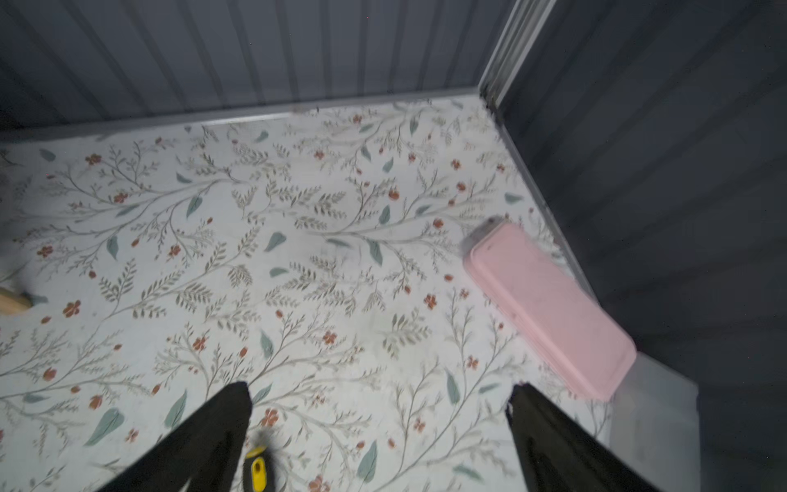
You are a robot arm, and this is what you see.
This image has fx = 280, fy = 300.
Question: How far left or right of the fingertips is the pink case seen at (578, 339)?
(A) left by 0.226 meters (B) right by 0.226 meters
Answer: B

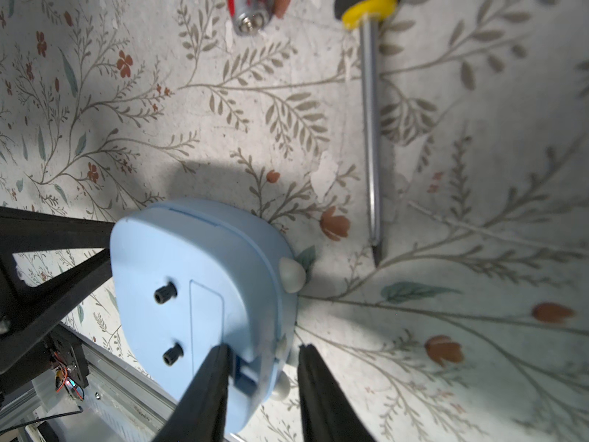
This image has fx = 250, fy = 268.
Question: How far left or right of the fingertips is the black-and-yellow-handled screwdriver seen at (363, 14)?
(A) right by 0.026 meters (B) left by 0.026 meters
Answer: A

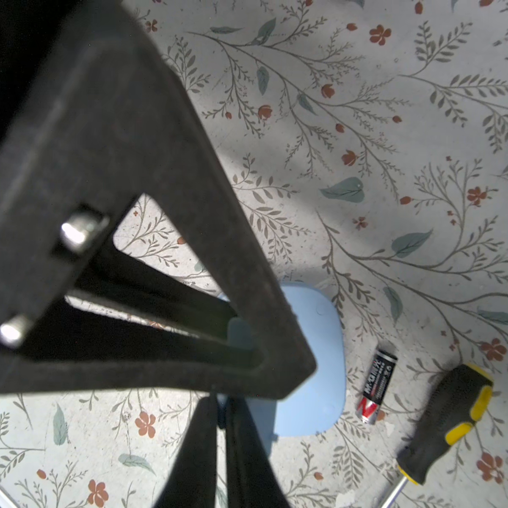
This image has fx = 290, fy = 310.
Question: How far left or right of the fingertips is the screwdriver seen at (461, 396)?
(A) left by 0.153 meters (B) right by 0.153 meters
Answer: B

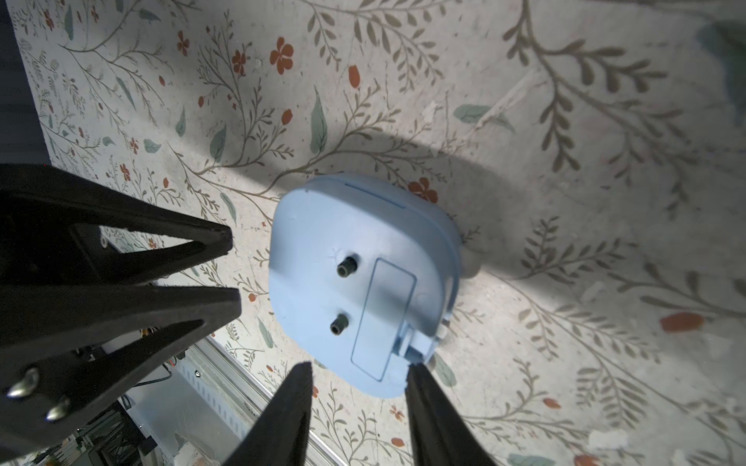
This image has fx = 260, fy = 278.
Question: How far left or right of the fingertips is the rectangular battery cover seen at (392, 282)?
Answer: Right by 0.011 meters

